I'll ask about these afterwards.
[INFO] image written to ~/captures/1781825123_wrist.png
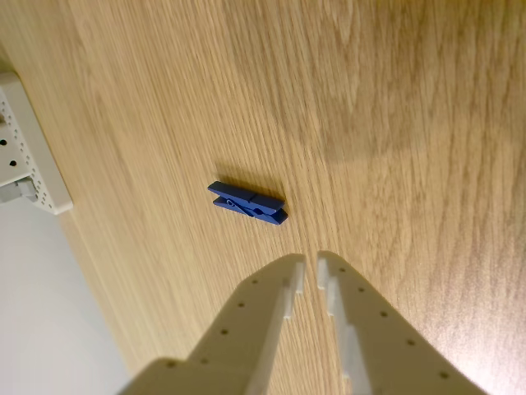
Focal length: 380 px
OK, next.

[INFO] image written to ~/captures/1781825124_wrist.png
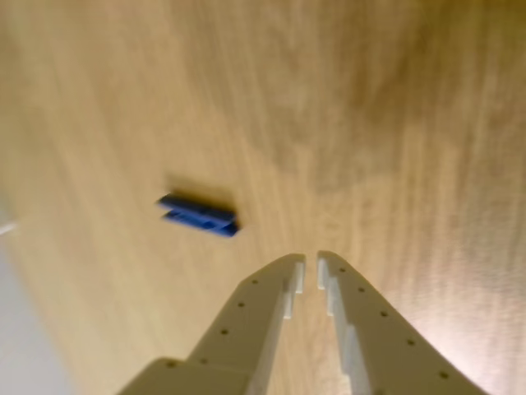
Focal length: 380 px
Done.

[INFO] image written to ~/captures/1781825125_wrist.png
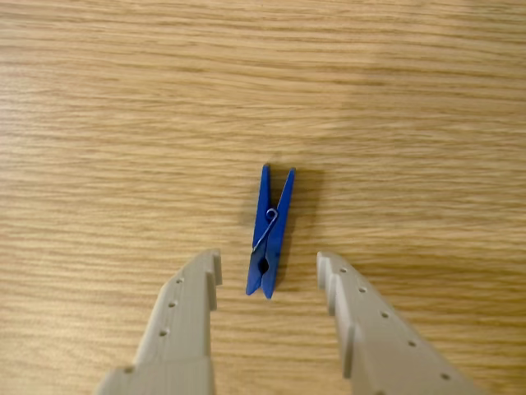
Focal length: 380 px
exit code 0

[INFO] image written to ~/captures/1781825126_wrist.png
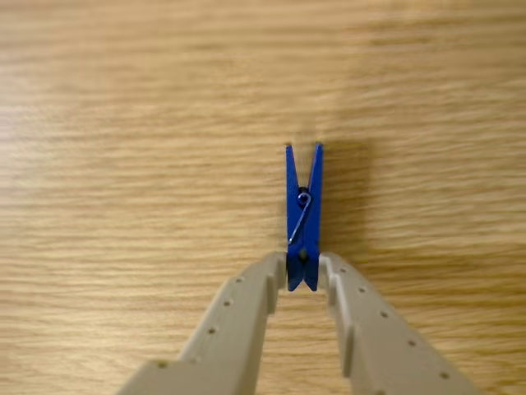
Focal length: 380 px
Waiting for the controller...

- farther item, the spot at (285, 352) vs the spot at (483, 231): spot at (285, 352)
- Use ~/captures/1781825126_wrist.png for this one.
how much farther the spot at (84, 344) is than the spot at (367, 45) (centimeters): 3.6
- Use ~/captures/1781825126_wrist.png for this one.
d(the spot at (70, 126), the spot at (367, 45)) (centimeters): 10.5
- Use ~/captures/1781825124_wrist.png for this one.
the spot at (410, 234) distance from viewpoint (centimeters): 13.4
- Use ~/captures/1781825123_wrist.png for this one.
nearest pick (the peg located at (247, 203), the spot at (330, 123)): spot at (330, 123)
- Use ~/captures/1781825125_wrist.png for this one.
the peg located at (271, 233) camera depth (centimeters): 12.5
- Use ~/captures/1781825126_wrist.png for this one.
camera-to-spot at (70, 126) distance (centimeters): 12.1
